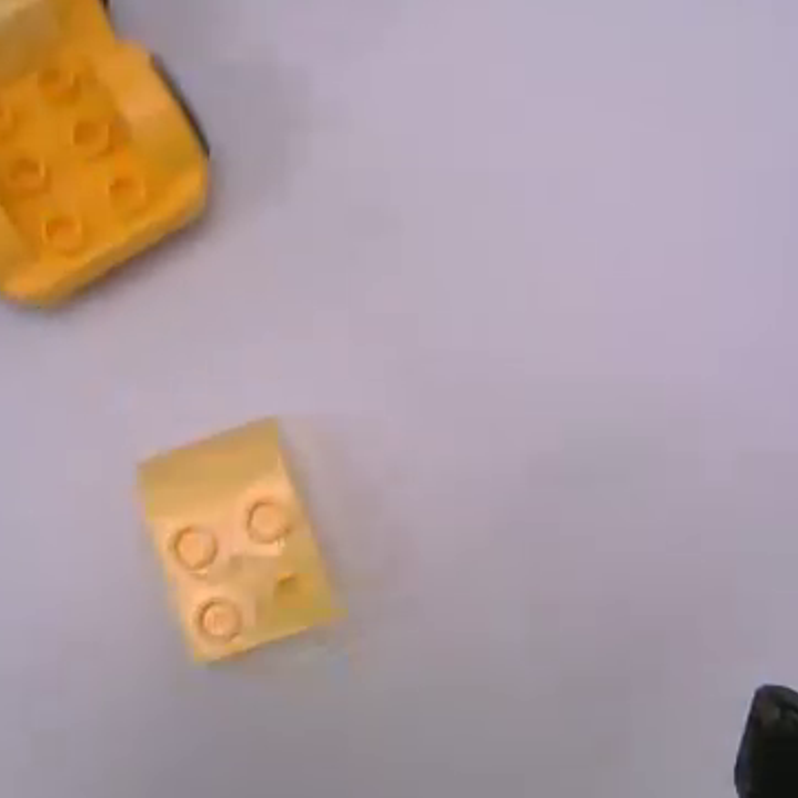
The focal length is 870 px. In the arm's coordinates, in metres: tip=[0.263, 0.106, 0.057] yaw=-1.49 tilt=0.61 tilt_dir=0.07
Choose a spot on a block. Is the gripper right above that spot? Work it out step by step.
Block: at (241, 541)
Where the gripper would land: (319, 651)
Error right in the image ≈ -0.015 m
Error up in the image ≈ 0.024 m
Image right, in the arm's axes = (cos(yaw), sin(yaw)) = (cos(-1.49), sin(-1.49)) = (0.081, -0.997)
Image up, in the arm's axes = (-sin(yaw), cos(yaw)) = (0.997, 0.081)
Move = error right × image right + error up × image up = -0.015 × (0.081, -0.997) + 0.024 × (0.997, 0.081) = (0.023, 0.017) m
New position = tip + move = (0.263, 0.106) + (0.023, 0.017) = (0.286, 0.123) m
Distance to move = √(0.023² + 0.017²) = 0.029 m
Lined up (within 0.02 m)? 0.029 ≥ 0.02, so no
